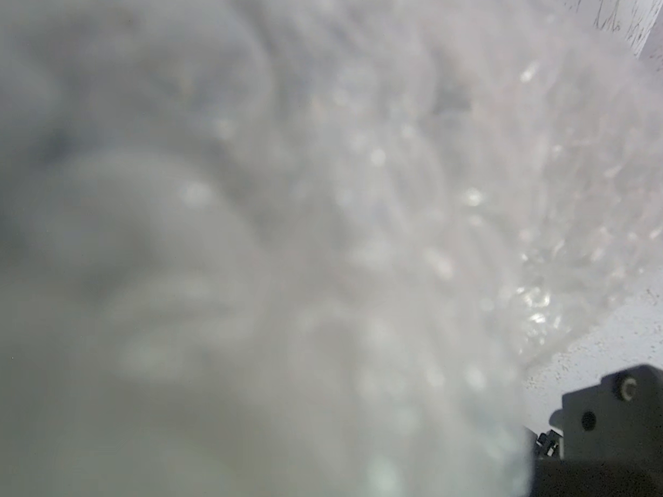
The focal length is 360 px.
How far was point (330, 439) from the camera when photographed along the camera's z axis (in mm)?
71

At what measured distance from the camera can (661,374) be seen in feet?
0.365

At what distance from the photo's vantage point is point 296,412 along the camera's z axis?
0.068 metres

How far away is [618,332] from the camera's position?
57.0 cm

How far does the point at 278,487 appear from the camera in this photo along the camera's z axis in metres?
0.065

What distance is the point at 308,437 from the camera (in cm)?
6.9

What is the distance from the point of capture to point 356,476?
73 millimetres
